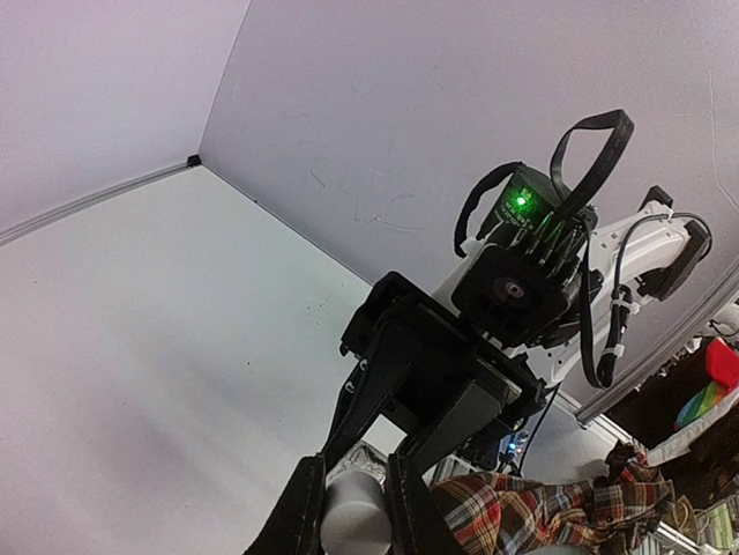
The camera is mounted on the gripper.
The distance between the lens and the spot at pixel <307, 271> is 28.2 inches.
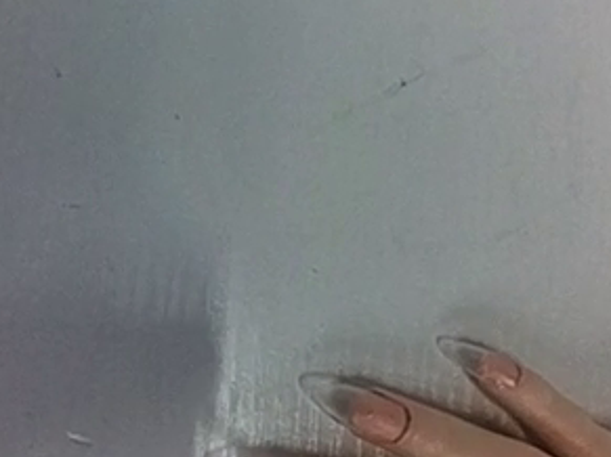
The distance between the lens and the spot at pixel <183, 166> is 5.6 inches.
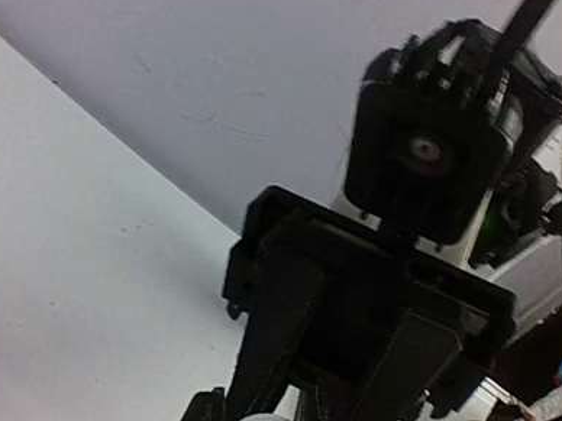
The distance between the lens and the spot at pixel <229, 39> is 26.0 inches.
